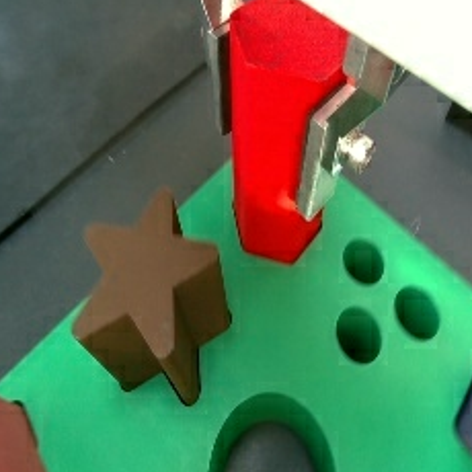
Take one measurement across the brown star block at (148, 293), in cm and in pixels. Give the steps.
True span ≈ 5.3 cm
Edge pixels: (96, 286), (226, 304)
Span in the image = √((226 - 96)² + (304 - 286)²) = 131 px
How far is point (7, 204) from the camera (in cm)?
24.6
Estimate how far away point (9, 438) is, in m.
0.123
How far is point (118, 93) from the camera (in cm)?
28.7
